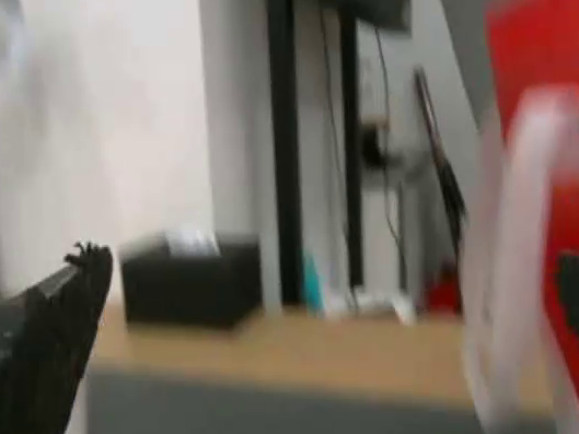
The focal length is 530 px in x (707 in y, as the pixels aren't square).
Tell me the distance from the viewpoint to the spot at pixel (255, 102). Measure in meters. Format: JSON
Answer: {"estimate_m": 1.088}
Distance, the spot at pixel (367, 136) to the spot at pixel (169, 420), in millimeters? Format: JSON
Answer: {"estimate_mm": 1657}
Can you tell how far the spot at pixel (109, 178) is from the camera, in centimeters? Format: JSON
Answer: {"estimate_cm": 101.1}
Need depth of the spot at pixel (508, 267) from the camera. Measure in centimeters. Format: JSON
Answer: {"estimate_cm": 23.5}
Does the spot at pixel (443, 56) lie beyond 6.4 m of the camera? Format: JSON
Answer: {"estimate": false}
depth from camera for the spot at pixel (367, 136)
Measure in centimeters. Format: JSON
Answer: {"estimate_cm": 212.5}
